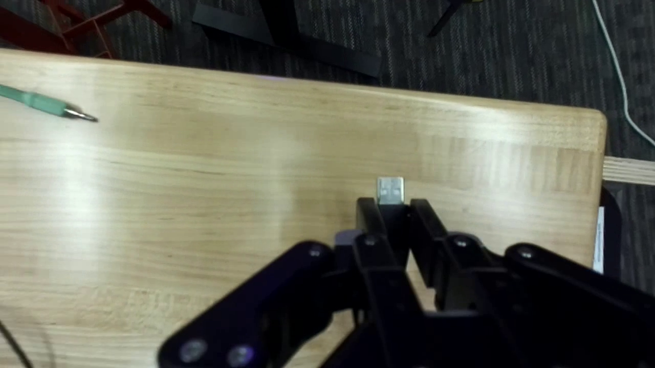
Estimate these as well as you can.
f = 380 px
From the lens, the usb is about 17 cm away.
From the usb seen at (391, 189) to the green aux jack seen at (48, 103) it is 19 cm.
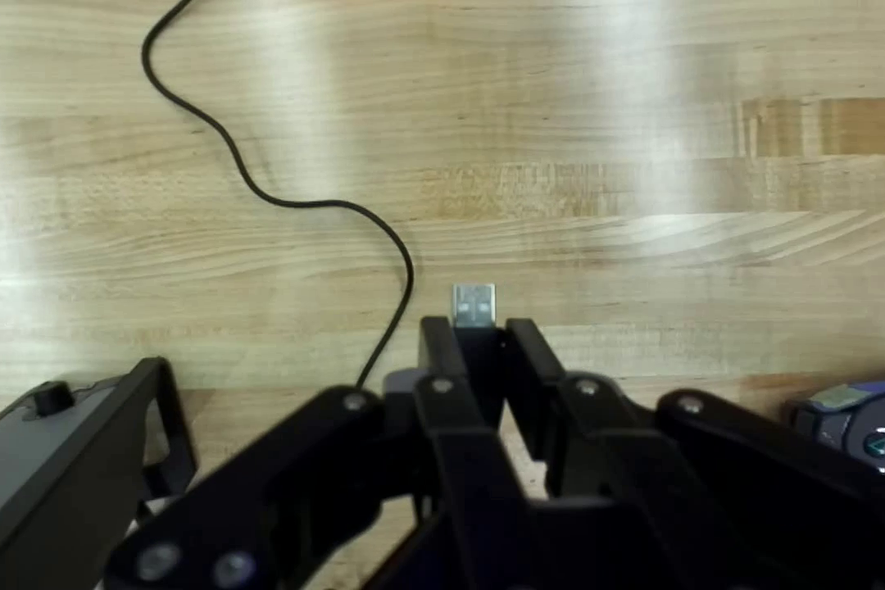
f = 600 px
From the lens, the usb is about 17 cm away.
